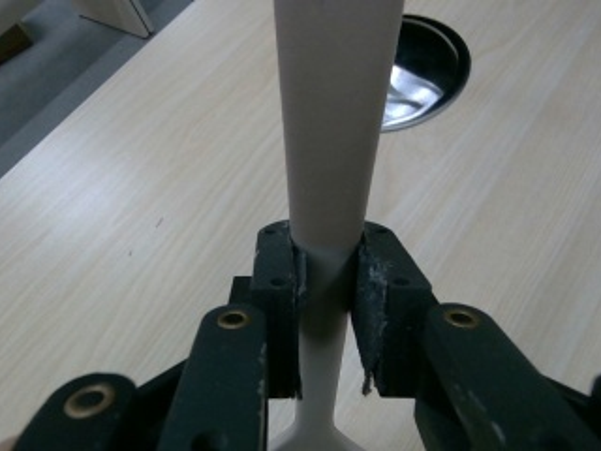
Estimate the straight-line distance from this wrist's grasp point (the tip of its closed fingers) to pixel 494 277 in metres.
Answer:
0.183

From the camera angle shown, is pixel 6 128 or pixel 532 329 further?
pixel 6 128

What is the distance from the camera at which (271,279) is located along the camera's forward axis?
0.081 meters

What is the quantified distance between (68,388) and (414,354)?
0.061 m

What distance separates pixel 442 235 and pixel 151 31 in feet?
5.810

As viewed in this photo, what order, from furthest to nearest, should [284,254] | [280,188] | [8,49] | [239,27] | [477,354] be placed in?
[8,49] > [239,27] > [280,188] > [284,254] > [477,354]

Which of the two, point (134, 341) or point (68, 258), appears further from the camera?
point (68, 258)

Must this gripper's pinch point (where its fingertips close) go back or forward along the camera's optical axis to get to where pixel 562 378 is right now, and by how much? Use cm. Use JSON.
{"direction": "forward", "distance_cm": 10.8}

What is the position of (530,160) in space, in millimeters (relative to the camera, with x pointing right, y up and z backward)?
(161, 46, -290)

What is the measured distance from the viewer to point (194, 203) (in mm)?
334

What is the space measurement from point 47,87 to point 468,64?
5.943 feet

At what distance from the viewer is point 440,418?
69 millimetres

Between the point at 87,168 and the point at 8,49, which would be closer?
the point at 87,168

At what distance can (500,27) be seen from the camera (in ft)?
1.182

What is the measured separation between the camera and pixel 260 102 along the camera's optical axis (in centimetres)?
37.7

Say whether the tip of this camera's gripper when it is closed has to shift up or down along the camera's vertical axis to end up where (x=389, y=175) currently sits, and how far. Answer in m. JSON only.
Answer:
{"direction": "up", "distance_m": 0.045}

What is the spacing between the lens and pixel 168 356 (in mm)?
274

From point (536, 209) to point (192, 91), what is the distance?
0.321 meters

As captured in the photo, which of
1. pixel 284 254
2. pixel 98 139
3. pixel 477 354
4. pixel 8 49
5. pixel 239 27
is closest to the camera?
pixel 477 354

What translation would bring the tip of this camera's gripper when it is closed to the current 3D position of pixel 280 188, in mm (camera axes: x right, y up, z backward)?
(-22, 36, -209)

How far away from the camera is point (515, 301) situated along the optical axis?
246 millimetres

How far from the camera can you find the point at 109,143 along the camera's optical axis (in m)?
0.394

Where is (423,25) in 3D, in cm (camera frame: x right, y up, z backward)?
(11.3, 18.5, -37.9)

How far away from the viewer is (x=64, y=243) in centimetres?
34.2

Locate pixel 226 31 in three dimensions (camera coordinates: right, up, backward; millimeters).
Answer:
(-82, 214, -445)

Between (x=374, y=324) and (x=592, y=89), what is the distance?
1.071 feet

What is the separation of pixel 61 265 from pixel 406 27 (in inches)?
14.70
